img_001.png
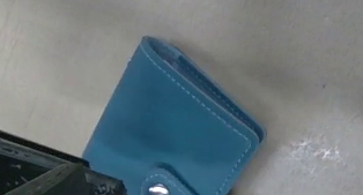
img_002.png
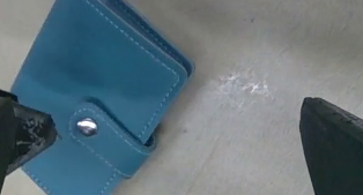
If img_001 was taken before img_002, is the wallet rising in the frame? yes
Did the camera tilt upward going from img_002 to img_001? yes
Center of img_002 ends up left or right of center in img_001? right
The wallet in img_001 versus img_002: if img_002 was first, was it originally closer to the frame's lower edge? no
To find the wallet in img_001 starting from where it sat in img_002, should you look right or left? right
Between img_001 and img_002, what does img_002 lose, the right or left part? left
